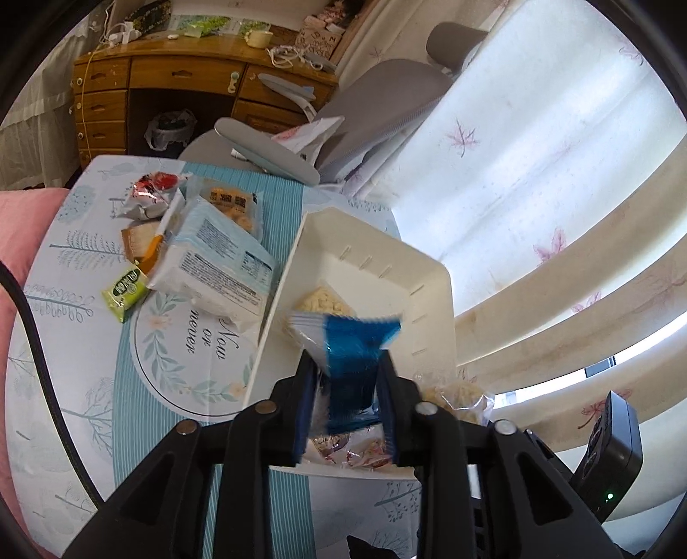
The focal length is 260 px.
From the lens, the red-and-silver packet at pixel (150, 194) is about 26.4 cm away.
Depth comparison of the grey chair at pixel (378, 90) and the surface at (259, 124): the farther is the surface at (259, 124).
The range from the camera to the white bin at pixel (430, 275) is 43.0 cm.
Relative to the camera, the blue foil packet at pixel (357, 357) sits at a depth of 10.7 cm.
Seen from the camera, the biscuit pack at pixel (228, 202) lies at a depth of 32.2 cm.
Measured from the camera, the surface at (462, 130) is 35.6 cm away.
